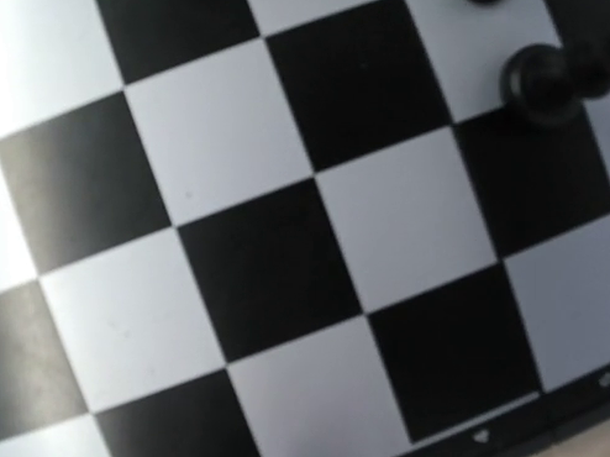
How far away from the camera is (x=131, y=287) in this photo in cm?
13.0

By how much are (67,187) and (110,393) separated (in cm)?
4.5

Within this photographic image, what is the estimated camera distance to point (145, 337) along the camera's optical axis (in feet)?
0.426

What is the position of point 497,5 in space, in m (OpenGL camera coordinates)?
(0.044, 0.050, -0.136)

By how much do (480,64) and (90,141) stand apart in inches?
3.42

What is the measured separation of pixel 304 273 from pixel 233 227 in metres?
0.018

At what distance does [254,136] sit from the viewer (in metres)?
0.132

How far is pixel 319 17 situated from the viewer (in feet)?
0.435

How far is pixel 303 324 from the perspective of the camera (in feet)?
0.436

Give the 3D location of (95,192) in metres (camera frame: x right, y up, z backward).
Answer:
(-0.044, 0.008, -0.129)

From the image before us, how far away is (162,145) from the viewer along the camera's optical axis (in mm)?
130

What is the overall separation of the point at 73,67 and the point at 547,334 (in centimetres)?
12.1

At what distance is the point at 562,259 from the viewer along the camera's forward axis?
0.452 feet

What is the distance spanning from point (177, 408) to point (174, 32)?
8.1 cm

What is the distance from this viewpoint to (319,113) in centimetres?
13.3

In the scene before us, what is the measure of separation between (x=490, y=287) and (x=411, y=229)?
2.2 centimetres

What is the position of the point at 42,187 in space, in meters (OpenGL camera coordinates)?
(-0.056, 0.009, -0.128)

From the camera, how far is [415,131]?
13.5 cm
